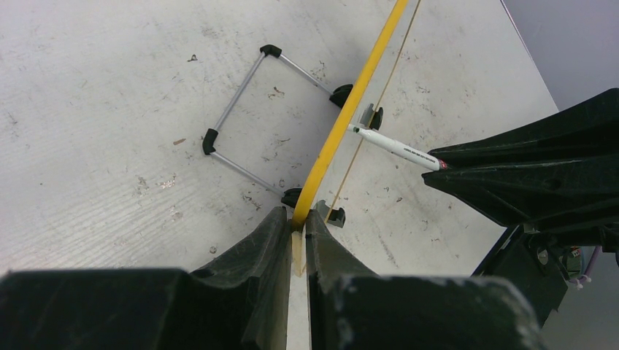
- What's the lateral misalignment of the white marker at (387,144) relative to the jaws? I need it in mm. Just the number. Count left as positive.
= -62
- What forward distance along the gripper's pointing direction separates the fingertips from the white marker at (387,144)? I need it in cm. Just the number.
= 8.3
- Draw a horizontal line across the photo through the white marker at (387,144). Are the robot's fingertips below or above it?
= below
